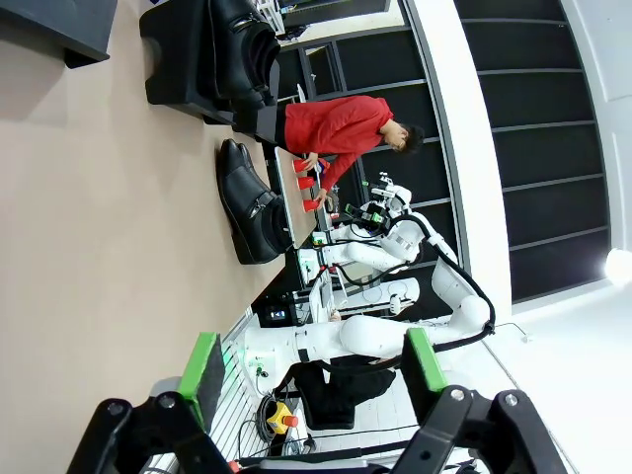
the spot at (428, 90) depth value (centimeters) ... 458
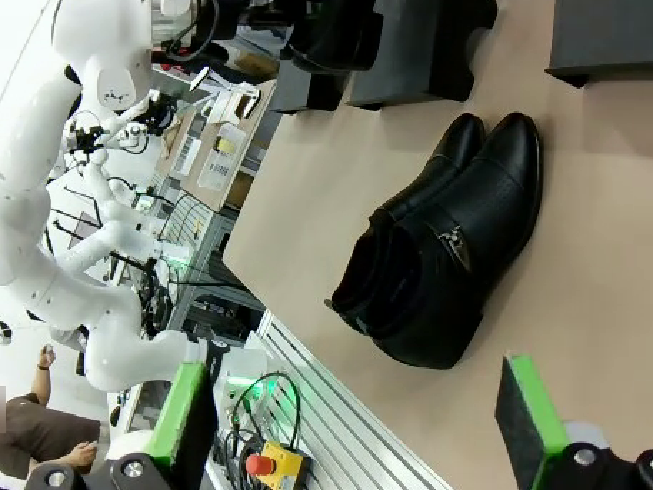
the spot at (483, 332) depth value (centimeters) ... 48
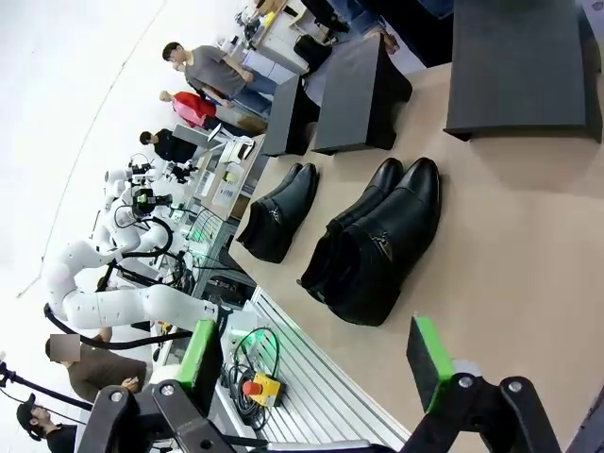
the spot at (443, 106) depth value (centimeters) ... 55
